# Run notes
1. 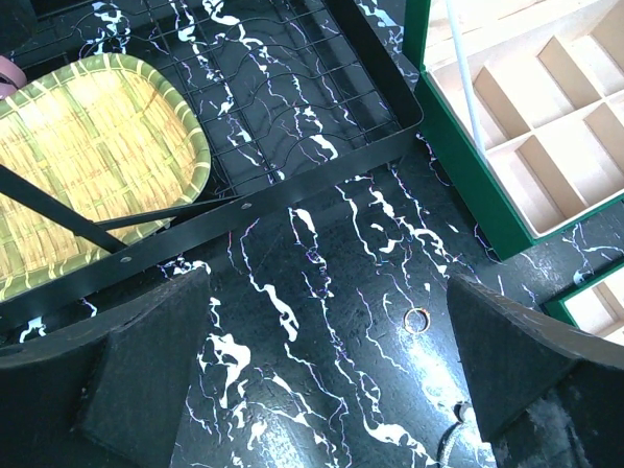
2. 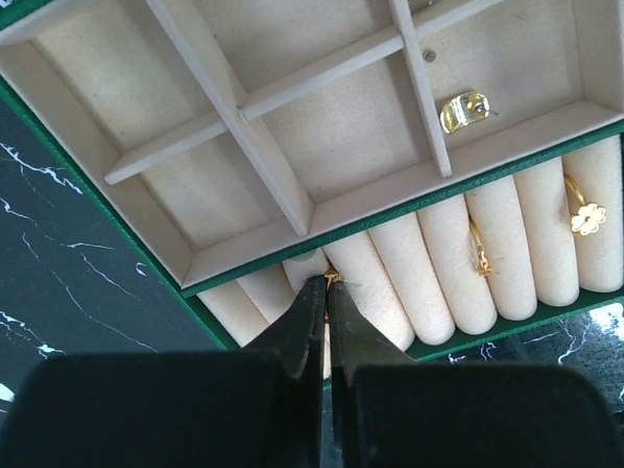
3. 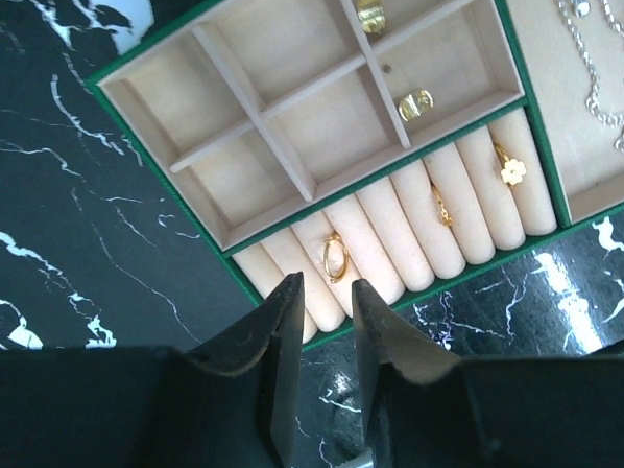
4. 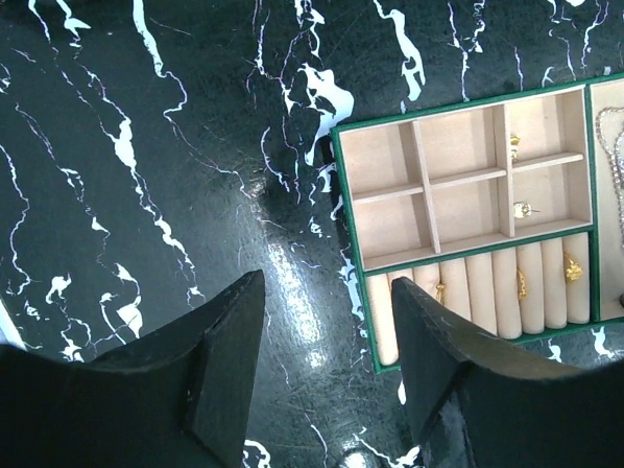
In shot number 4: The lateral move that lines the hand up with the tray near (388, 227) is 35 mm to the right.
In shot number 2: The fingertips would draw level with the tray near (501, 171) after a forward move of 6 mm.
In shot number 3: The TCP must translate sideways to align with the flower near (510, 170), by 75 mm to the right.
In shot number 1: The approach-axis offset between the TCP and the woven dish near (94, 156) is 187 mm.
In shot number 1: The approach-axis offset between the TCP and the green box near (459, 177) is 191 mm.
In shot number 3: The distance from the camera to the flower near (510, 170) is 170 mm.
